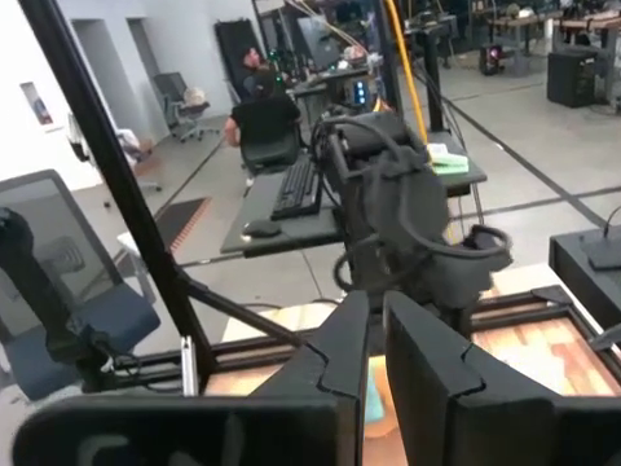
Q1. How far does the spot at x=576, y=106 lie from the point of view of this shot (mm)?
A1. 4841 mm from the camera.

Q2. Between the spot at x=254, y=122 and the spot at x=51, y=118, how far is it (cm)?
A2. Somewhere around 360.8 cm.

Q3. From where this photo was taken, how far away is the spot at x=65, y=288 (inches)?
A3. About 71.4 in from the camera.

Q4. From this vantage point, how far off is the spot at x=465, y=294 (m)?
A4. It's roughly 0.371 m from the lens.

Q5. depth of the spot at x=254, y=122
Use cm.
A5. I'd say 314.6 cm.

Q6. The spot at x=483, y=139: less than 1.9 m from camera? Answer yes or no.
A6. No

